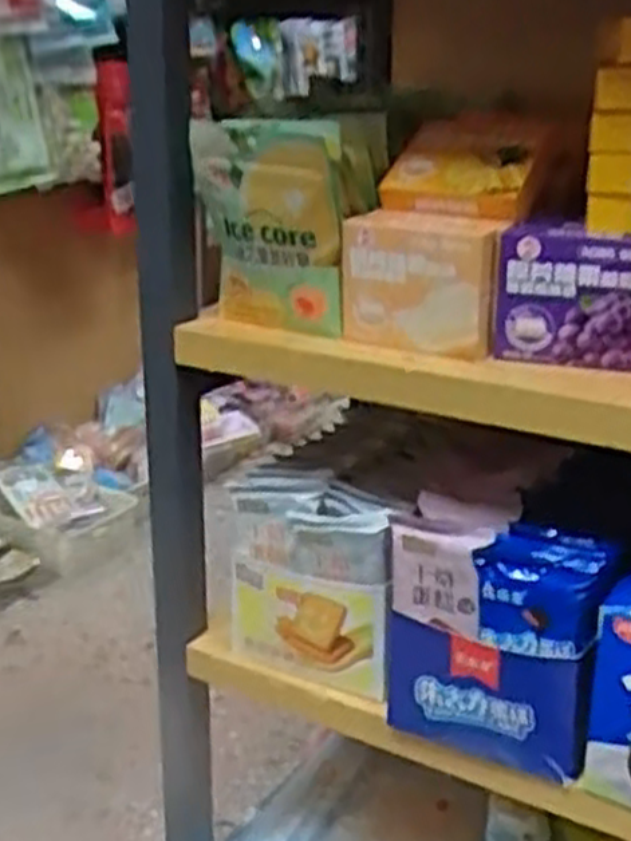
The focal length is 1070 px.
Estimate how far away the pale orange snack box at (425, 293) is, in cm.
66.0
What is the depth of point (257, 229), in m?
0.672
